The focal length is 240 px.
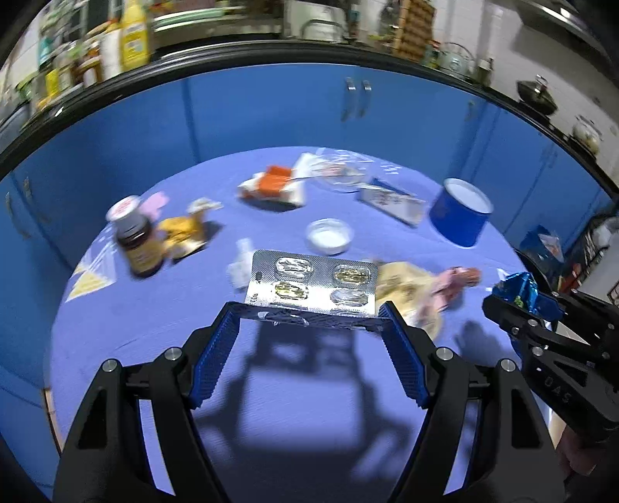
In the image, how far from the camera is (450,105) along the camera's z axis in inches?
27.50

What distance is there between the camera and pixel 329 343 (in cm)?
16.9

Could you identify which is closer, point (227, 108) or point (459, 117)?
point (227, 108)

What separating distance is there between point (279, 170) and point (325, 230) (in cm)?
8.8

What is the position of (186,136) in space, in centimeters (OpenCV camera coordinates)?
(-21.7, -19.9, 35.0)

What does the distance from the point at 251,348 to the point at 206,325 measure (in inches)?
1.64

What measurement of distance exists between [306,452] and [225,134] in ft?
1.541

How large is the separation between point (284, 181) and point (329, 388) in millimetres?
207

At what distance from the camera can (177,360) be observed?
0.065 meters

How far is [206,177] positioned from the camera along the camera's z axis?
0.309m

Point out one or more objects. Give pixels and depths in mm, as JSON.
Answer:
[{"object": "round blue table", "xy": [270, 387], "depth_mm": 144}, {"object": "silver blister pack", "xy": [313, 284], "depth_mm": 130}]

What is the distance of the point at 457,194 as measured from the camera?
0.237 metres

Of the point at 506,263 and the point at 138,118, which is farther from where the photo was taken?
the point at 138,118

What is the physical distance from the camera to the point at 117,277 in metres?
0.187

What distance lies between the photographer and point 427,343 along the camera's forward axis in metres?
0.076

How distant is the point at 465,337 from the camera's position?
172 millimetres

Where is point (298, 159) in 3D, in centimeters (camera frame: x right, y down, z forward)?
(-1.5, -13.8, 35.3)

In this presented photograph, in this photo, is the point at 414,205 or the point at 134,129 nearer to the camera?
the point at 414,205
